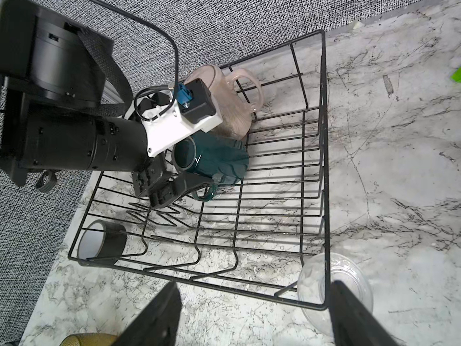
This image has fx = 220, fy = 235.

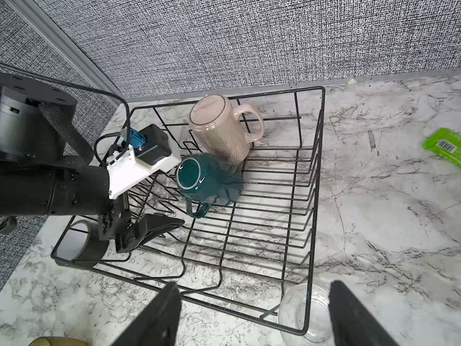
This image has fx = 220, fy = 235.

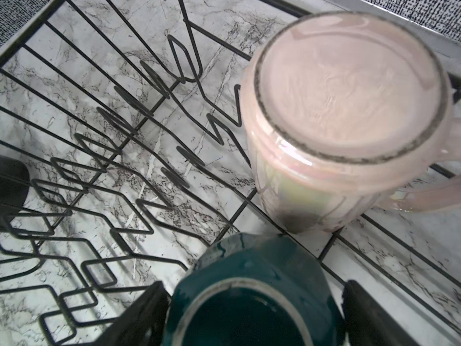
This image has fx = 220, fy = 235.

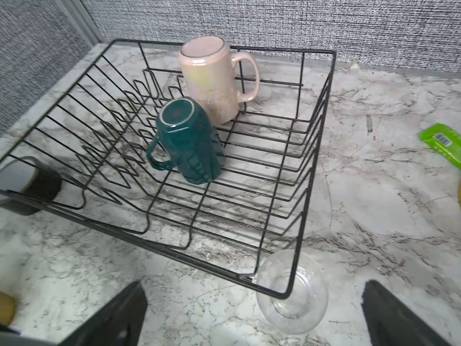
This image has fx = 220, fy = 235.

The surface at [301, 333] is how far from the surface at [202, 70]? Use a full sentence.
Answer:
distance from the surface at [202, 70] to the surface at [301, 333] is roughly 0.367m
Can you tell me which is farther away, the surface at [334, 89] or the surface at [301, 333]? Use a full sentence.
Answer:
Of the surface at [334, 89] and the surface at [301, 333], the more remote from the camera is the surface at [334, 89].
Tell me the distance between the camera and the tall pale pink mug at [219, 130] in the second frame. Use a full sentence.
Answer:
Along the camera's viewing axis, the tall pale pink mug at [219, 130] in the second frame is 0.397m out.
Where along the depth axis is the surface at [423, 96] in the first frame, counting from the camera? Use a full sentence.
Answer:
In camera coordinates, the surface at [423, 96] in the first frame has a depth of 0.307m.
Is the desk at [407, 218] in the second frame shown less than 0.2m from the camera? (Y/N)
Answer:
N
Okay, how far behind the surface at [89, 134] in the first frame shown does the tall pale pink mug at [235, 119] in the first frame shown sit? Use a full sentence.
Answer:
Along the viewing axis, the tall pale pink mug at [235, 119] in the first frame shown lies beyond the surface at [89, 134] in the first frame shown by 0.179m.
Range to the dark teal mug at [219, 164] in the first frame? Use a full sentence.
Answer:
The image puts the dark teal mug at [219, 164] in the first frame at a depth of 0.336m.
